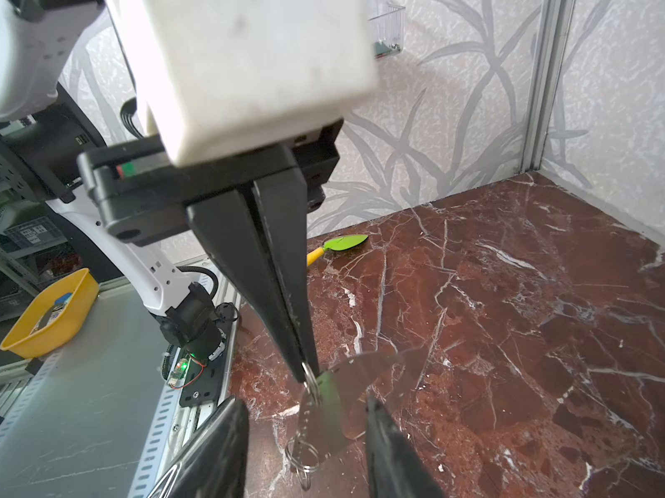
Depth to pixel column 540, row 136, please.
68.7 cm
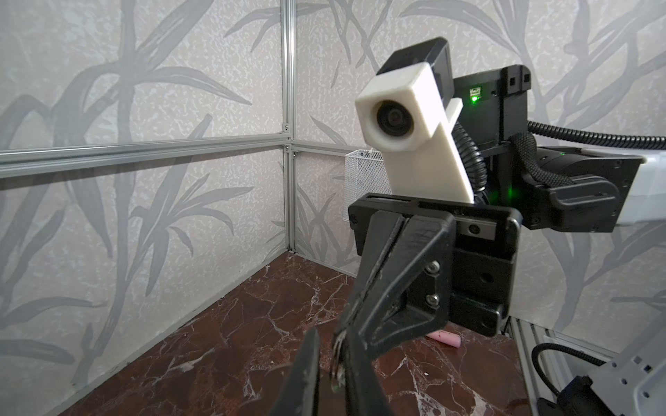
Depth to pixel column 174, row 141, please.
48.1 cm
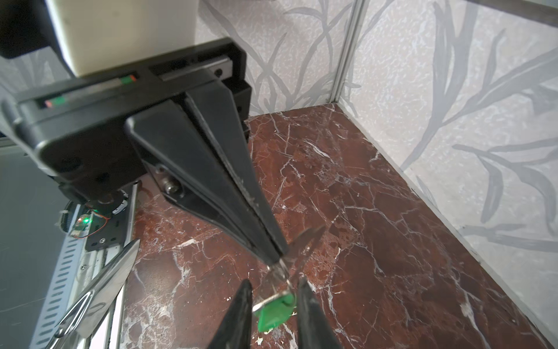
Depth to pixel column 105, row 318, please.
34.1 cm
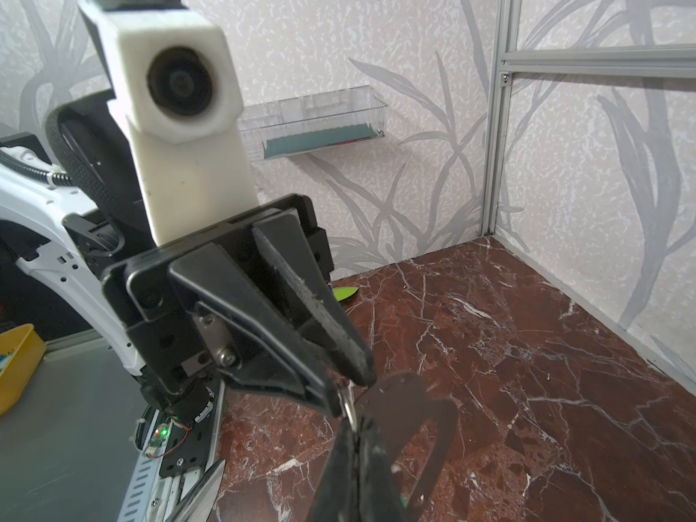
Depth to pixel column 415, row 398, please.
48.4 cm
